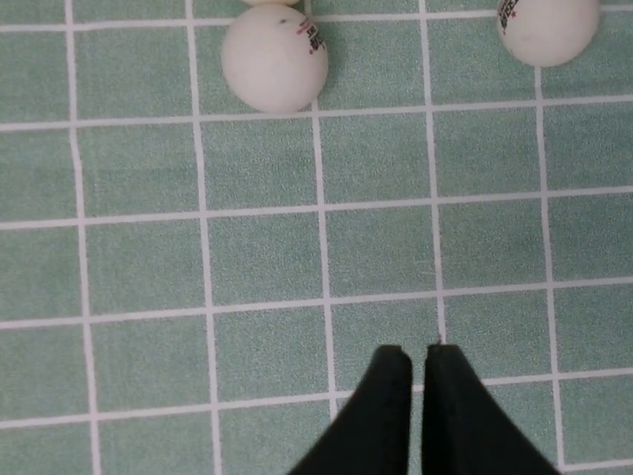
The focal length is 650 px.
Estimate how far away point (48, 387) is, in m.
0.260
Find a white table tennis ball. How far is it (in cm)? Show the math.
Pixel: (275, 53)
Edge pixels: (274, 4), (274, 112)
Size in pixels = 112 - 4 = 108 px
True size ~ 3.9 cm
Distance from the camera = focal length * true size / size in pixels = 650 * 3.9 / 108 = 23.5 cm
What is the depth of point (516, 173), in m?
0.279
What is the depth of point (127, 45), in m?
0.265
